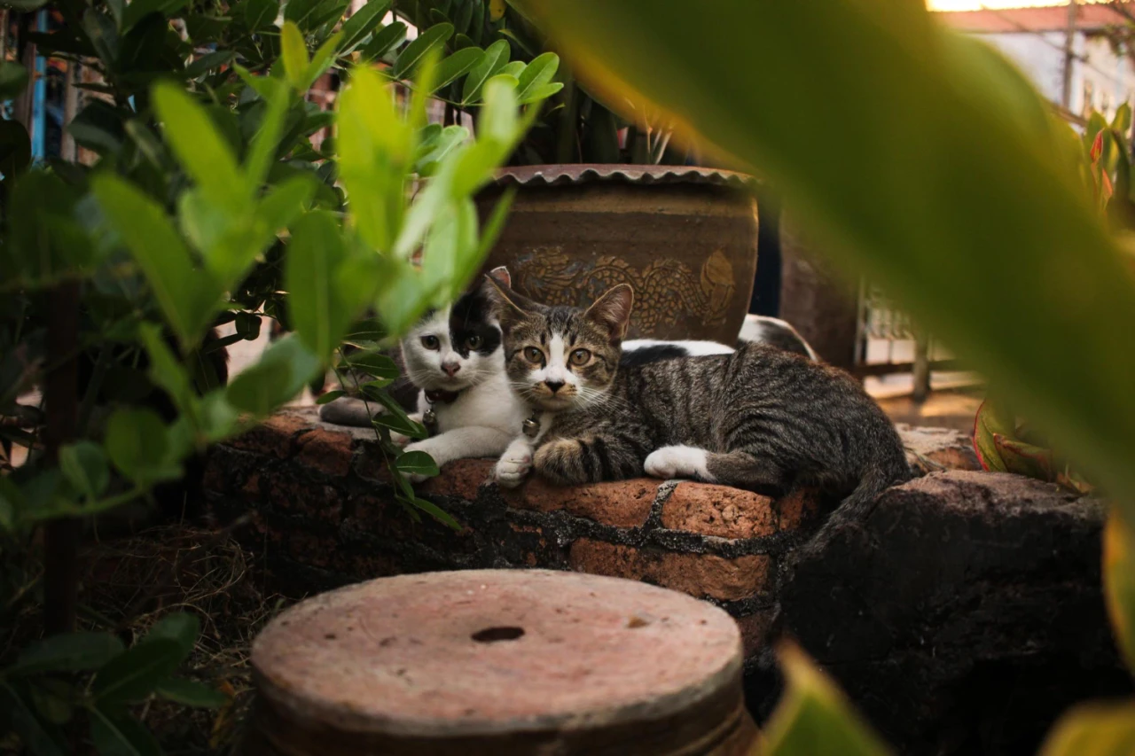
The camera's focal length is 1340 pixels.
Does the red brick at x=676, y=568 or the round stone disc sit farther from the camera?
The red brick.

